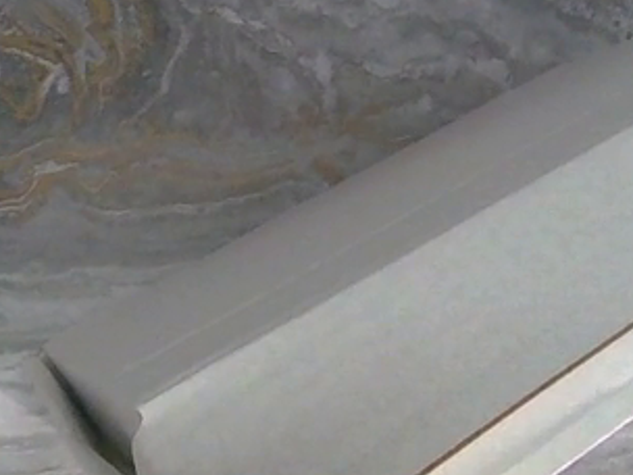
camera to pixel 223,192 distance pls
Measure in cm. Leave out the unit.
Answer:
23.3
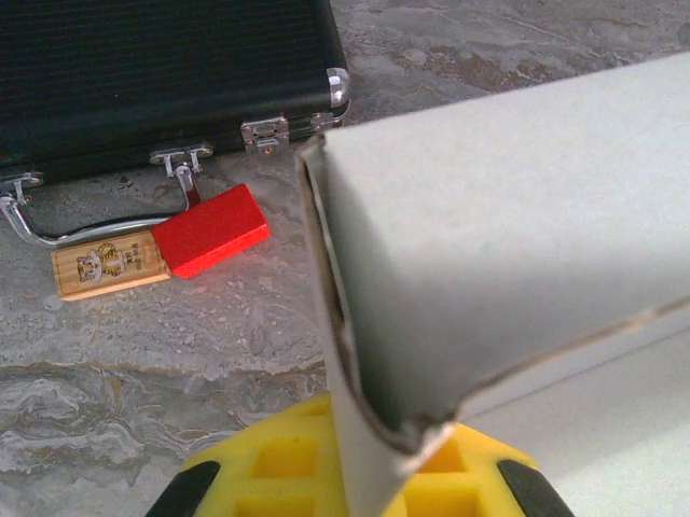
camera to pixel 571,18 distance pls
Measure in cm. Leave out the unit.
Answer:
33.7
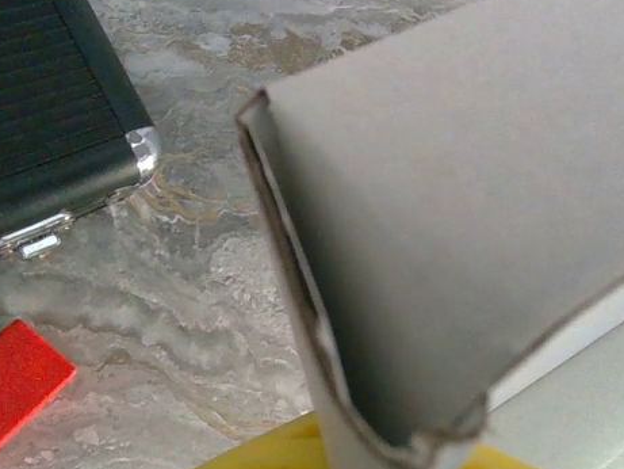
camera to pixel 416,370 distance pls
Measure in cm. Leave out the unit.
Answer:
4.5
